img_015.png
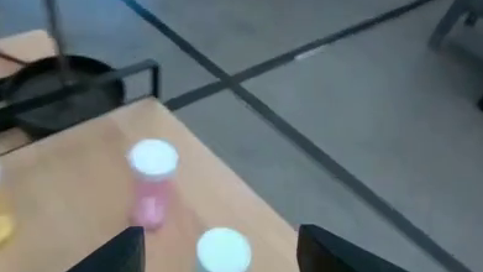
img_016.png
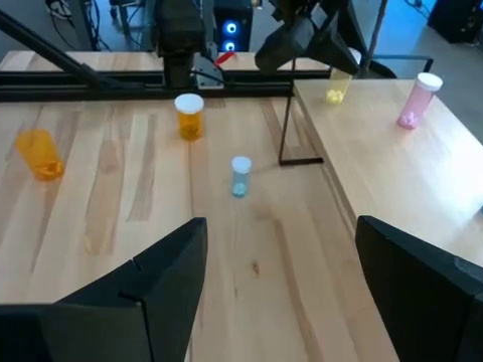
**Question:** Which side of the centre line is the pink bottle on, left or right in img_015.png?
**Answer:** Left

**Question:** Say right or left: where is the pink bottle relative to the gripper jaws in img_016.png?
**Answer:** Right

